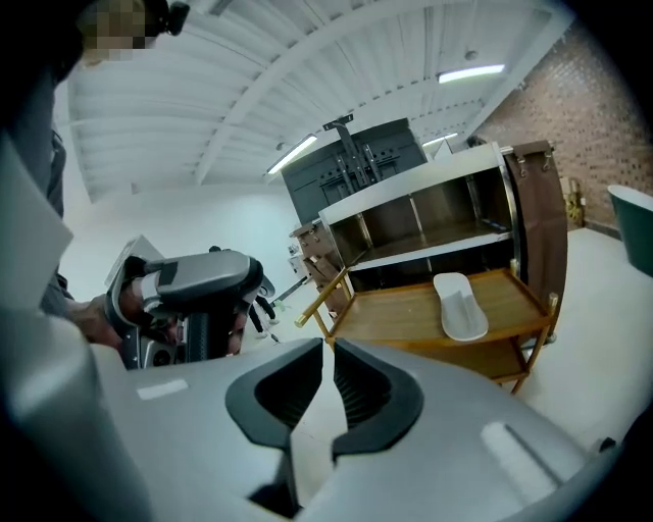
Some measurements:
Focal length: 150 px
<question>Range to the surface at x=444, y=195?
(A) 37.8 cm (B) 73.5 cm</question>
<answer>(B)</answer>
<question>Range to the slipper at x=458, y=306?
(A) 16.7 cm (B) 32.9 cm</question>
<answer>(B)</answer>
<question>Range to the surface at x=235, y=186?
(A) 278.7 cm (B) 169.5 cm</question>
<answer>(A)</answer>
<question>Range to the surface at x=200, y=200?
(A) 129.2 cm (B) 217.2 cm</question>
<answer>(B)</answer>
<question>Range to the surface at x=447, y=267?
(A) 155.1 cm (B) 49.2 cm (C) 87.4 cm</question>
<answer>(C)</answer>
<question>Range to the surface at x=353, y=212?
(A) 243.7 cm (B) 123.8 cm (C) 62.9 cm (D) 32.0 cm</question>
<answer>(C)</answer>
